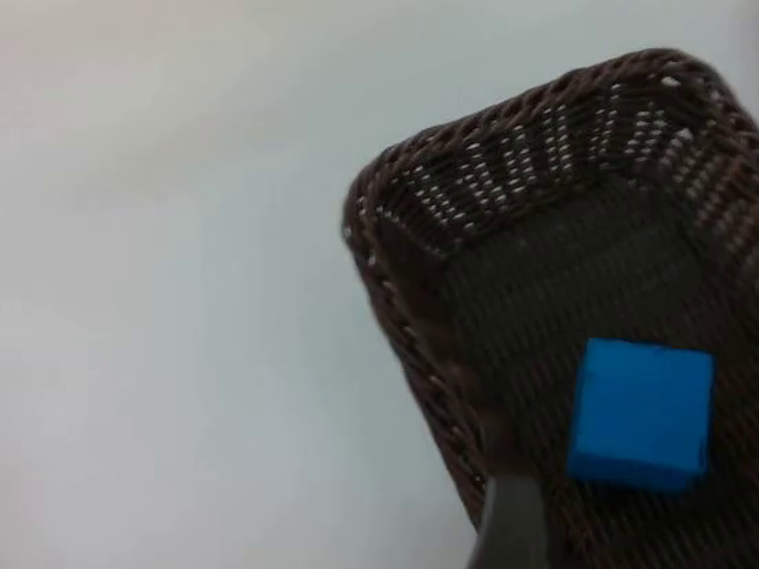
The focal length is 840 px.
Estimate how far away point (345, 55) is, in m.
0.491
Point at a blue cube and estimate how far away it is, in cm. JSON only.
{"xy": [641, 414], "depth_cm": 33.4}
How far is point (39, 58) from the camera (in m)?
0.493
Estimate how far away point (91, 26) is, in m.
0.502
